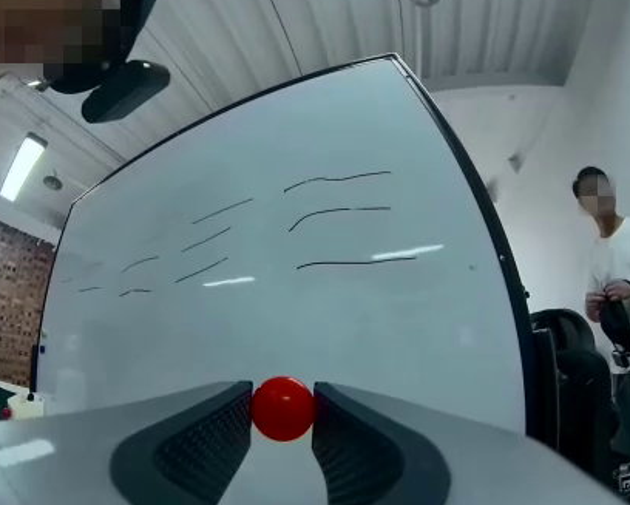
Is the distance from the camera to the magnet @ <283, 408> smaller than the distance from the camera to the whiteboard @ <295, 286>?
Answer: Yes.
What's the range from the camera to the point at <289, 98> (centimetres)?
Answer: 44.9cm.
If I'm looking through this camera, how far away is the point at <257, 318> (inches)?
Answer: 11.2in.
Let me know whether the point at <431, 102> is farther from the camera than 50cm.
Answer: No.
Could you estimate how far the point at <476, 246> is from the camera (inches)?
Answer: 9.9in.
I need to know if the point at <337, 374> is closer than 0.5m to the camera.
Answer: Yes.
